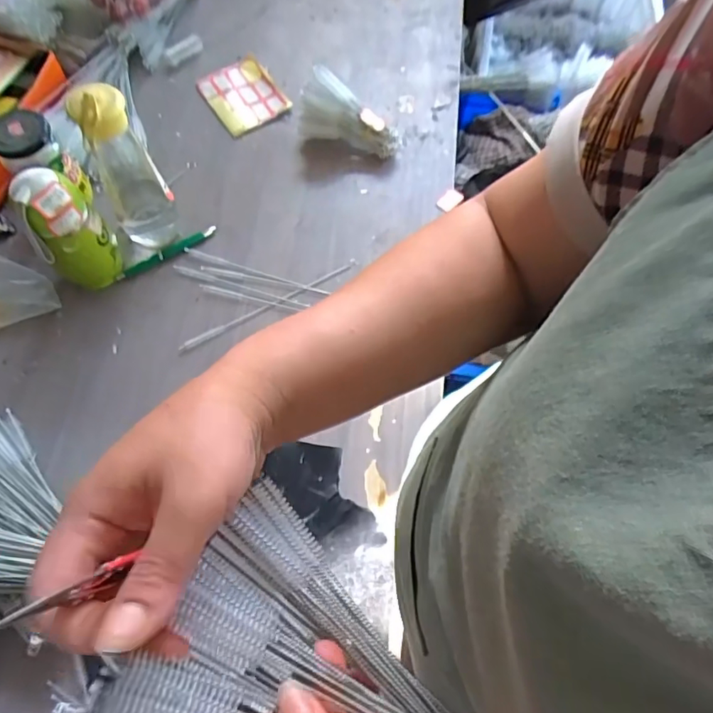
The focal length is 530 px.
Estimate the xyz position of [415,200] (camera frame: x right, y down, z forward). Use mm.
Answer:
(79, -208, 714)

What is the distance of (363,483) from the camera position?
0.569 m

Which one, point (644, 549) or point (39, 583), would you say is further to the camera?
point (39, 583)

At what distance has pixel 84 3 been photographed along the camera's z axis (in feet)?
2.487

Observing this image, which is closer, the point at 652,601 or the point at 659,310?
the point at 652,601

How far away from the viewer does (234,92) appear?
768 millimetres

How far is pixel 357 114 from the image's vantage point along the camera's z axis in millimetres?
701

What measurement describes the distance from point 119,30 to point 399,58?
406mm

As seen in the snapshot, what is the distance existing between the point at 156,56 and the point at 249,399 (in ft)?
2.530

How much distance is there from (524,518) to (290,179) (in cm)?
65.0

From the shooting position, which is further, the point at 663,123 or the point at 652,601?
the point at 663,123

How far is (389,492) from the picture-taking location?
1.844 feet

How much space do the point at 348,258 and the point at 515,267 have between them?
38.0 cm

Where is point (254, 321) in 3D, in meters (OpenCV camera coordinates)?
(-0.122, -0.041, 0.632)

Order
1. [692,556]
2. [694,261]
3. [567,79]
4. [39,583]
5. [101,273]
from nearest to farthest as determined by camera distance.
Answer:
[692,556], [694,261], [39,583], [101,273], [567,79]

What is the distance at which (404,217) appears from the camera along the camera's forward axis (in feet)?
2.303

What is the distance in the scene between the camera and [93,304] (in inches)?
24.87

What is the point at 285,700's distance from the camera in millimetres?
215

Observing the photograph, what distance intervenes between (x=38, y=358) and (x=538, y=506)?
24.41 inches

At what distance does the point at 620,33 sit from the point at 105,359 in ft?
4.963

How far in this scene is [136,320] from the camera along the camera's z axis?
0.631m

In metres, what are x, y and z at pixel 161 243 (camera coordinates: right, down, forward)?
(-0.244, -0.142, 0.666)

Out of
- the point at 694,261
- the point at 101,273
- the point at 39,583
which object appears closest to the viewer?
the point at 694,261
